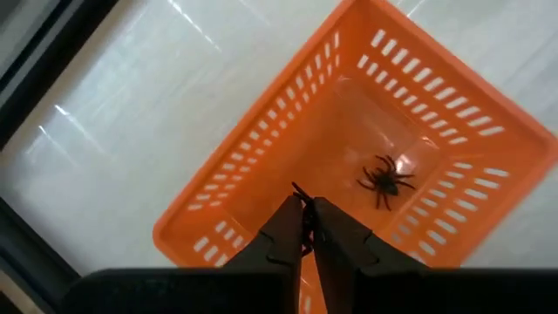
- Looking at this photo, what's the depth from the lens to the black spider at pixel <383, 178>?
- 170 millimeters
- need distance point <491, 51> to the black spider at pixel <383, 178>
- 101 millimeters
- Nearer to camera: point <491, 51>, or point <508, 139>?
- point <508, 139>
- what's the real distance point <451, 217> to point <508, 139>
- 44 millimeters
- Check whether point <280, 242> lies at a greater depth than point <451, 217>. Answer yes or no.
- no
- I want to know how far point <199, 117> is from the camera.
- 189 millimeters
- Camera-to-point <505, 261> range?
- 171 millimeters
